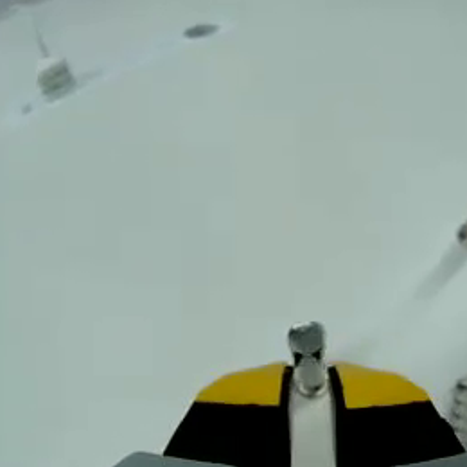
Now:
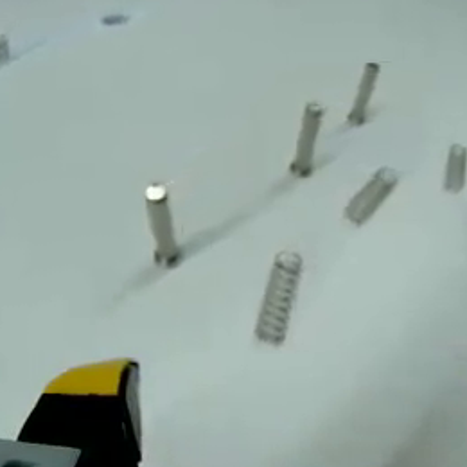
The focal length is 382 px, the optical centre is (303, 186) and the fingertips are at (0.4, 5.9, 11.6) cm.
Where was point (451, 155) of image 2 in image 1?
out of view
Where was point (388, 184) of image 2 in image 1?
out of view
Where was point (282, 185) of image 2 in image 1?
[451, 262]
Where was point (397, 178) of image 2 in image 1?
out of view
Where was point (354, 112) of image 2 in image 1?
out of view
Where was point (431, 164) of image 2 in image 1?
out of view
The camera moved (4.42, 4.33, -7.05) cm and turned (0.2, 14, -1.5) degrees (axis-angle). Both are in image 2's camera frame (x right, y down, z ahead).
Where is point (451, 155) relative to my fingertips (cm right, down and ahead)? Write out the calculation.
In image 1: out of view, so can't triangulate
Estimated depth ~ 32.2 cm
Right of the camera ~ 13.3 cm
Down from the camera ~ -2.8 cm
Offset = (right, down, depth) - fingertips = (13.3, -2.8, 32.2) - (0.4, 5.9, 11.6) = (12.9, -8.7, 20.6) cm
Between the fingers? no
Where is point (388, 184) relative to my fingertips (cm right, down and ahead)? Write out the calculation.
In image 1: out of view, so can't triangulate
Estimated depth ~ 28.3 cm
Right of the camera ~ 6.5 cm
Down from the camera ~ -0.2 cm
Offset = (right, down, depth) - fingertips = (6.5, -0.2, 28.3) - (0.4, 5.9, 11.6) = (6.1, -6.1, 16.7) cm
Between the fingers? no
